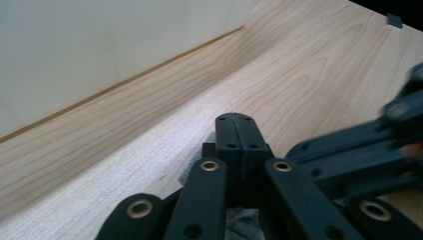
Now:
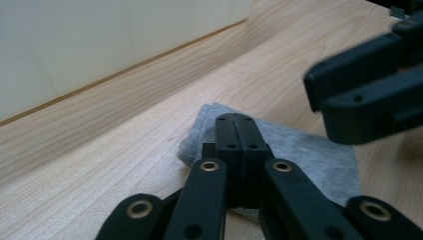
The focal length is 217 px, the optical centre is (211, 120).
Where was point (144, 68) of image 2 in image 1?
[130, 86]
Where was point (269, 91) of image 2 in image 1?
[272, 113]
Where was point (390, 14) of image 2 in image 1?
[387, 22]
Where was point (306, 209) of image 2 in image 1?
on the gripper
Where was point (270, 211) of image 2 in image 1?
on the gripper
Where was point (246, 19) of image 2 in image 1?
[243, 26]
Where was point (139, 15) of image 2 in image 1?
[123, 28]
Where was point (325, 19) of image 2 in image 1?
[324, 27]
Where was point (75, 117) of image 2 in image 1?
[45, 153]
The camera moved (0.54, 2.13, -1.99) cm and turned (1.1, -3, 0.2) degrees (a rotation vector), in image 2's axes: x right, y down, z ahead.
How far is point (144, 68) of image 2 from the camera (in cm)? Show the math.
Same point in image 1: (130, 86)
Lens distortion: small
Corrected for the turn = (130, 86) rotated by (-1.1, 3, -0.2) degrees = (143, 91)
Shift in y = 91 - 68 = 23 px
Pixels from centre = 91 - 120 = -29 px
Depth = (focal length * move down - pixels from centre * move ahead) / shift = (217 * 2.13 - (-29) * (-1.99)) / 23 = (462.21 - 57.71) / 23 = 404.5 / 23 = 17.6 cm
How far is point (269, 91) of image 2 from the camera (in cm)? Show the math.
Same point in image 1: (272, 113)
Lens distortion: small
Corrected for the turn = (272, 113) rotated by (-1.1, 3, -0.2) degrees = (284, 117)
Shift in y = 117 - 91 = 26 px
Pixels from centre = 117 - 120 = -3 px
Depth = (focal length * move down - pixels from centre * move ahead) / shift = (217 * 2.13 - (-3) * (-1.99)) / 26 = (462.21 - 5.97) / 26 = 456.24 / 26 = 17.5 cm
